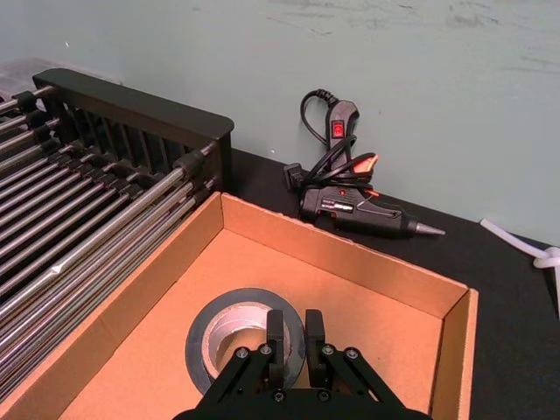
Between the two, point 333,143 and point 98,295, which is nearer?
point 98,295

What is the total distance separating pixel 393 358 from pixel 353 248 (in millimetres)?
77

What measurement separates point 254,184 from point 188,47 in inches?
6.08

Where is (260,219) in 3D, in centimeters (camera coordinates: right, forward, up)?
(-1.7, 27.4, -0.3)

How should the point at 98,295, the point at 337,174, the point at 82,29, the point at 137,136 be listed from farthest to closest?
the point at 82,29
the point at 137,136
the point at 337,174
the point at 98,295

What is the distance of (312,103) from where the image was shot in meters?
0.323

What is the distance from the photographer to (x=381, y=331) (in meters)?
0.238

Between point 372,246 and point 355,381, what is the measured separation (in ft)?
0.551

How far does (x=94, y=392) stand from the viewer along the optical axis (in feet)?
0.659

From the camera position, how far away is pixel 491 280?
0.276 m

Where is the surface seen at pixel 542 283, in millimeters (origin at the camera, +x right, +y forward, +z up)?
(209, 274, -55)

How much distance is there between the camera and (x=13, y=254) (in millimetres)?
267

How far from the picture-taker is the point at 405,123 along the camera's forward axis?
29.5 centimetres

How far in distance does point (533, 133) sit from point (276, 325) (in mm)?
240

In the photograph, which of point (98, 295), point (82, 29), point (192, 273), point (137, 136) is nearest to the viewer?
point (98, 295)

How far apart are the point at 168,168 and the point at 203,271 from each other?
0.102m

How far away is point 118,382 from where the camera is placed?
0.205 metres

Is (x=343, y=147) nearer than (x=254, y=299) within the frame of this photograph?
No

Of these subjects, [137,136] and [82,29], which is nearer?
[137,136]

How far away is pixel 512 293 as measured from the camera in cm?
26.7

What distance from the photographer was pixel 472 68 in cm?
24.8

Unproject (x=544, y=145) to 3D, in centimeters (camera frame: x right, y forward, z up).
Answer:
(19.9, 25.8, 5.3)

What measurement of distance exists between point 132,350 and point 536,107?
32.5 cm
